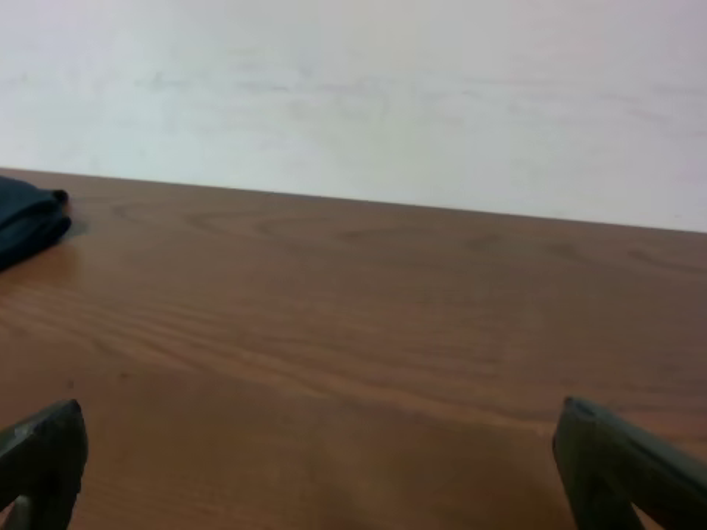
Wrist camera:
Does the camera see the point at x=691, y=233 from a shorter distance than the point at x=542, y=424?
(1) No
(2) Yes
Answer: (1)
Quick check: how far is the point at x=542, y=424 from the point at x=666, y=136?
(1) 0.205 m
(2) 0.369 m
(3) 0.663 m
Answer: (2)
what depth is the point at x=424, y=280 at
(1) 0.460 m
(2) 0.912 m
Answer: (1)
